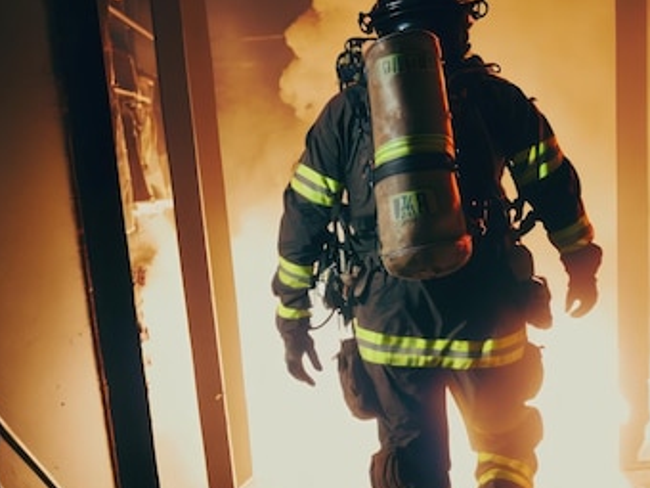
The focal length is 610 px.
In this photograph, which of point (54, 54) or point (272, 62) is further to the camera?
point (272, 62)

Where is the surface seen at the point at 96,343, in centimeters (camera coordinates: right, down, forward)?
(-80, 36, 233)

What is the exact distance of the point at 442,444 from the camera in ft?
7.71

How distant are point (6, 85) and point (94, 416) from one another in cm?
114

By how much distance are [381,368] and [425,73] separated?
1099mm

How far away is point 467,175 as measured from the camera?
2252 mm

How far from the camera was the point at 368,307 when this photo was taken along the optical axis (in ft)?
7.75

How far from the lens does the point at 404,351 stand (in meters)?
2.26

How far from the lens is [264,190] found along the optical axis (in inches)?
182

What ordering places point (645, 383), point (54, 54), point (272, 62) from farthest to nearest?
1. point (272, 62)
2. point (645, 383)
3. point (54, 54)

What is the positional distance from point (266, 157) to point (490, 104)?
2517 mm

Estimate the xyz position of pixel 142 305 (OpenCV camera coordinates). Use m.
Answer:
(-0.70, 0.24, 2.54)

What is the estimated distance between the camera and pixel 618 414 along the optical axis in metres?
3.73

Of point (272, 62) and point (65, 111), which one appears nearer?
point (65, 111)

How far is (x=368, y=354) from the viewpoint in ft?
7.76

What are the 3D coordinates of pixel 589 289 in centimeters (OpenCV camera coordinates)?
(113, 19, 246)

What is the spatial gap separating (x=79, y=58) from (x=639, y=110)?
3.02m

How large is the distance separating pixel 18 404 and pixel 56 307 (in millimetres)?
324

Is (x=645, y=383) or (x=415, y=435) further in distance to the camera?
(x=645, y=383)

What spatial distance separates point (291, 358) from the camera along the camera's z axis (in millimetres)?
2733

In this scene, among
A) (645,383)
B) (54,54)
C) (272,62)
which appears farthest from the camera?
(272,62)

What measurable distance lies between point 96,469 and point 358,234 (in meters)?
1.27

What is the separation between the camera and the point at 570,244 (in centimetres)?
242
